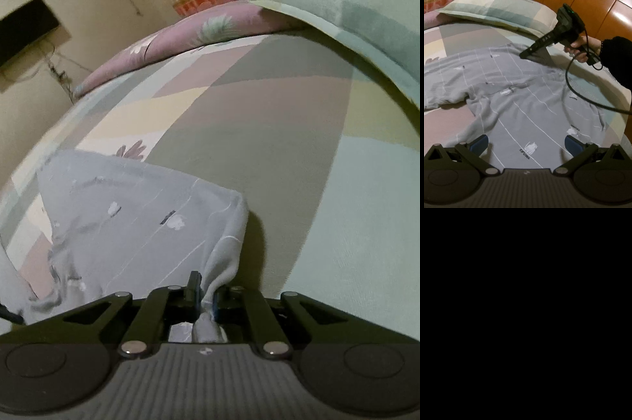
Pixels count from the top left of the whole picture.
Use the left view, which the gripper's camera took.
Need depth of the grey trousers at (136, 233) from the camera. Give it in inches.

about 9.3 inches

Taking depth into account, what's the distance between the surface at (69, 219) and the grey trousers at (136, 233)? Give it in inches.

about 6.6 inches

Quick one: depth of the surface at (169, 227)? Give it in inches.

about 8.7 inches

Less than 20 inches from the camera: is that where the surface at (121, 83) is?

no

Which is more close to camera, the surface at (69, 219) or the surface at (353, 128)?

the surface at (353, 128)

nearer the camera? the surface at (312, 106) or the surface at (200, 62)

the surface at (312, 106)

